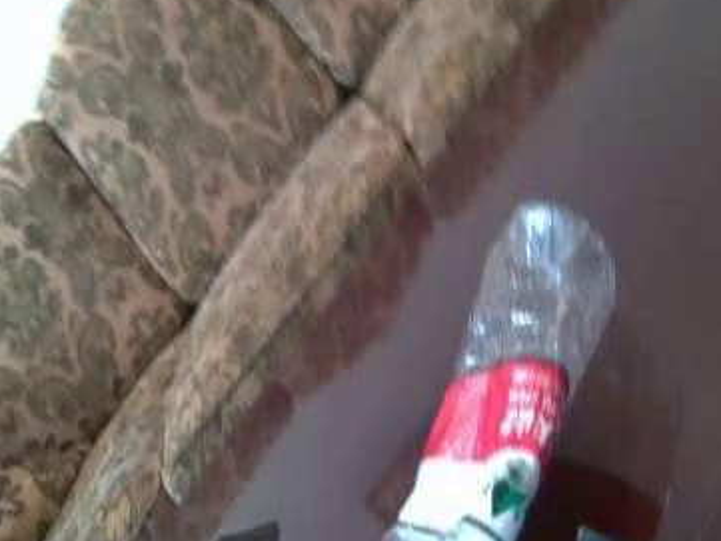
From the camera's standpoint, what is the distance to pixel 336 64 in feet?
4.764

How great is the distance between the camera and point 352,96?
144.7cm

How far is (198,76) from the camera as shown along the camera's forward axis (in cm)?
147.9

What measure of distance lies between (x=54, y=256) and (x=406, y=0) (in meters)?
0.902

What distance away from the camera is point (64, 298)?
4.986 feet

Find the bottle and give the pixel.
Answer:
[512, 384]

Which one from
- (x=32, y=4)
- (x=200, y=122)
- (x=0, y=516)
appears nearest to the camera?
(x=0, y=516)

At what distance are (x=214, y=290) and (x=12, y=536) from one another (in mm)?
535

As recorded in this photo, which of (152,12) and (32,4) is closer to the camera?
(152,12)

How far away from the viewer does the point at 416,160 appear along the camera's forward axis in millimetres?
952

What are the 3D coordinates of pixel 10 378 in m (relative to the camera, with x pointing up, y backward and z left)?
(-0.190, -1.531, 0.813)

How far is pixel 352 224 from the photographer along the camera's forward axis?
95.5 cm

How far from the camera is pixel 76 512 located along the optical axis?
1185 millimetres

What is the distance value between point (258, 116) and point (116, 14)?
0.351m

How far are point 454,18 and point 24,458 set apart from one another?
1169 millimetres

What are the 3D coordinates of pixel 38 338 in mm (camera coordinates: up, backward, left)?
(-120, -1525, 743)

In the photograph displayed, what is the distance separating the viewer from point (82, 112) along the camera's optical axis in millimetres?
1506

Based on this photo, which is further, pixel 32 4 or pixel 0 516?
pixel 32 4
